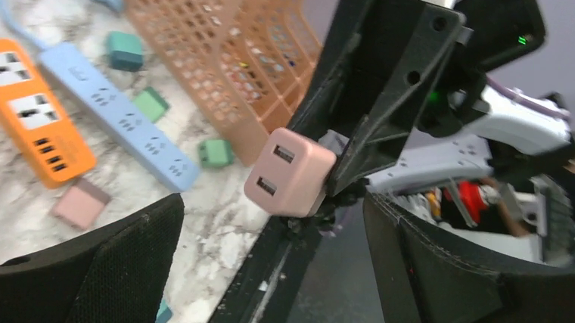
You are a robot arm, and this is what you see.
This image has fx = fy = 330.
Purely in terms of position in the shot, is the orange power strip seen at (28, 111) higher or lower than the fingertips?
higher
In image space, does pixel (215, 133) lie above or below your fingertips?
above
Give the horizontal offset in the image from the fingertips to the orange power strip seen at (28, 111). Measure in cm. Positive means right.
-26
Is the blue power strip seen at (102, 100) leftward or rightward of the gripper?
left
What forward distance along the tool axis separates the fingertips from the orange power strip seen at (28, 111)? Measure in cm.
17
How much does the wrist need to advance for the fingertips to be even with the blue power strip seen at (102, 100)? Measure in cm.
23
